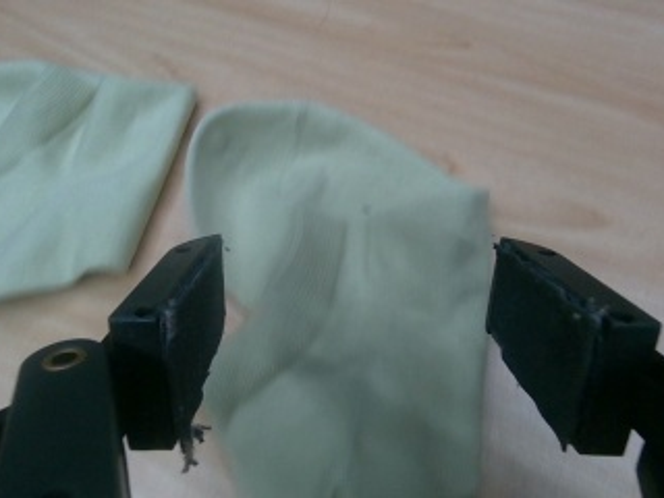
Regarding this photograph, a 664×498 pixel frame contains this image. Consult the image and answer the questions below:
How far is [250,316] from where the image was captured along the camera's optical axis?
125 millimetres

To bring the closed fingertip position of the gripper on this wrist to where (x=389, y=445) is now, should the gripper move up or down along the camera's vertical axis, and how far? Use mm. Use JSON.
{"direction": "down", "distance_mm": 36}

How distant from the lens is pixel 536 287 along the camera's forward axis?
0.084 meters

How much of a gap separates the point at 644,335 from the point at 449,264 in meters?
0.062

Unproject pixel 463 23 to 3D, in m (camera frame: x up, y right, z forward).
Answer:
(0.098, 0.057, 0.198)

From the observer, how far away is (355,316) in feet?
0.396

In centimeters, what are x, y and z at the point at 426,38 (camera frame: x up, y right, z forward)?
(9.0, 4.0, 19.4)

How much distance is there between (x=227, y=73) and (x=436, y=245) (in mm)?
120

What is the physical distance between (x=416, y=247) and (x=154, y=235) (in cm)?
8.9

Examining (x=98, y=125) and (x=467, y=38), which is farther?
(x=467, y=38)

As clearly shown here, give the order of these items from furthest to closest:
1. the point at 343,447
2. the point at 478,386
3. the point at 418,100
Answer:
the point at 418,100
the point at 478,386
the point at 343,447

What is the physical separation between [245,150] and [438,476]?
0.119 metres

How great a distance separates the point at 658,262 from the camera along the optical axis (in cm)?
14.4

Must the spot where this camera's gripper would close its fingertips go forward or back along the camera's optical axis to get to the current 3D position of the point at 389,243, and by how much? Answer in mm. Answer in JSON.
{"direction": "forward", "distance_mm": 22}

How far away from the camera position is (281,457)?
0.375 feet

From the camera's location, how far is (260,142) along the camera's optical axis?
0.162 metres

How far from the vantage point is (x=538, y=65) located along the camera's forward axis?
185 millimetres

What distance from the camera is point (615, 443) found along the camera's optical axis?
7.2cm

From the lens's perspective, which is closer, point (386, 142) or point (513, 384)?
point (513, 384)

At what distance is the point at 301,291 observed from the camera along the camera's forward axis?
12.6 centimetres

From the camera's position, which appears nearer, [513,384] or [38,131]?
[513,384]

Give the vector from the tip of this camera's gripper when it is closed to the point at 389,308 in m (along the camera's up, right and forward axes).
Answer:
(-0.009, 0.011, 0.009)

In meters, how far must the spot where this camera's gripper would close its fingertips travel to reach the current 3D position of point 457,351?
0.034

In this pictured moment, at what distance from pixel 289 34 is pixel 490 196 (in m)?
0.114

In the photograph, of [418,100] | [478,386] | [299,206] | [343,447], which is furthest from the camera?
[418,100]

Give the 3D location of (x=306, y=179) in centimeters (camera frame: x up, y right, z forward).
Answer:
(2.4, -0.9, 15.8)
